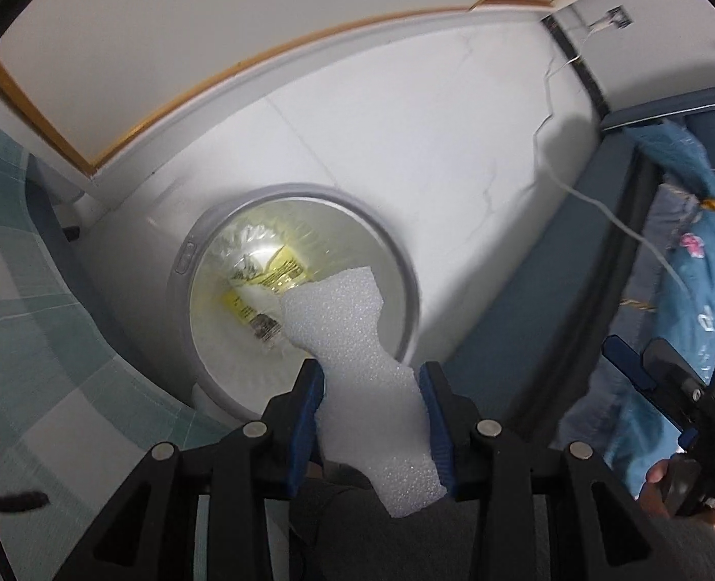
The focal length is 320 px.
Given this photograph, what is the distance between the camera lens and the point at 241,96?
381mm

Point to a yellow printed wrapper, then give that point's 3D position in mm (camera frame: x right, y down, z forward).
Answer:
(268, 293), at (-124, 4, 423)

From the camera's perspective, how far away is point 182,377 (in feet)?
1.363

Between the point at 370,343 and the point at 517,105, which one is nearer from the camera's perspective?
the point at 370,343

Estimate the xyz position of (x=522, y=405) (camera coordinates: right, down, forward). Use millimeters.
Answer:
(214, 150, 351)

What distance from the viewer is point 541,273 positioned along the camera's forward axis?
21.45 inches

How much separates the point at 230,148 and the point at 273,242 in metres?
0.176

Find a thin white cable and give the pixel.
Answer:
[618,223]

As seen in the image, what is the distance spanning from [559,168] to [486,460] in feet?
3.085

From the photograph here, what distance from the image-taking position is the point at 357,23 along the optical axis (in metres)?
0.353

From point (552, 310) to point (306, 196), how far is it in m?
0.423

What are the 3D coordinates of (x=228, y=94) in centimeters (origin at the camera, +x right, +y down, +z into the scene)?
(-18.0, -26.8, 34.5)

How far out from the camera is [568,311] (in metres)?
0.411

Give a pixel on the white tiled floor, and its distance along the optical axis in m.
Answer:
(420,150), 0.544 m

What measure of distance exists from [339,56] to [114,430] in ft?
2.004

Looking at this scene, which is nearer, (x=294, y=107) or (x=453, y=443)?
(x=453, y=443)

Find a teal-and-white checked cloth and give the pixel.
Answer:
(17,314)

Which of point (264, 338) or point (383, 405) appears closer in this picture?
point (383, 405)

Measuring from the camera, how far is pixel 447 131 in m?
0.566

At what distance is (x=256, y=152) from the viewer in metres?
0.439

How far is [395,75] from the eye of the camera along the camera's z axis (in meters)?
0.520

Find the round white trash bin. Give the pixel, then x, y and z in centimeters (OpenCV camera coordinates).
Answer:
[193,273], at (-12.7, -1.4, 22.0)
